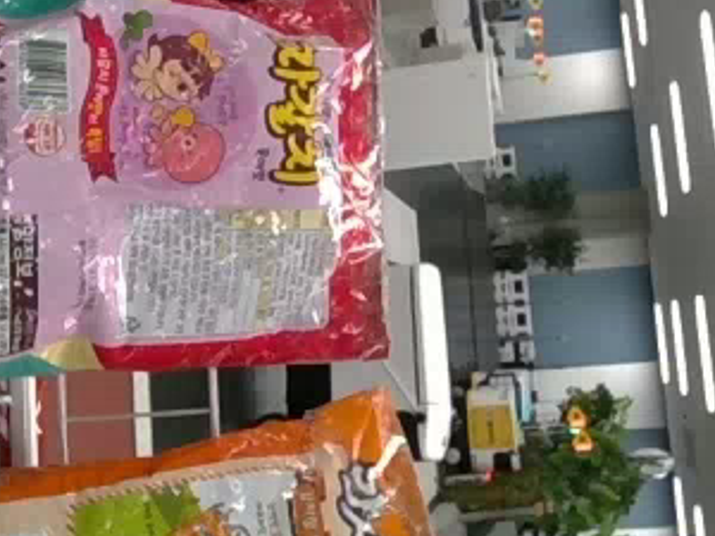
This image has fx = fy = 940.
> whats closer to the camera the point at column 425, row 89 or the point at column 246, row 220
the point at column 246, row 220
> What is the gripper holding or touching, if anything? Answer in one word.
Bag
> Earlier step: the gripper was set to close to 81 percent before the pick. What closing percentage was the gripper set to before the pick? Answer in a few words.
81 percent
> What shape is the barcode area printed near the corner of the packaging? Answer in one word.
Rectangular
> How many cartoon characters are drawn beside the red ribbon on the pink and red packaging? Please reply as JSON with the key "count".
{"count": 2}
